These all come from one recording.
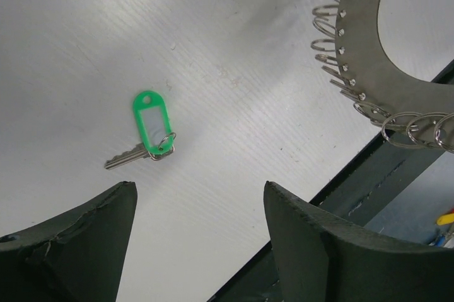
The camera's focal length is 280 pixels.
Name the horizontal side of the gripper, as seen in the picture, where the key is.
left
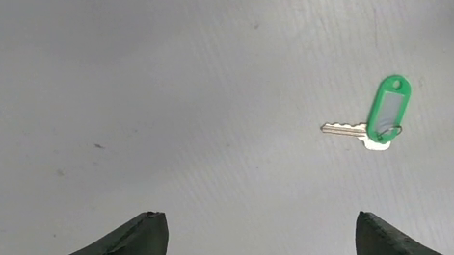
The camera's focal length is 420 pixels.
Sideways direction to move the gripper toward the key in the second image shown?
right
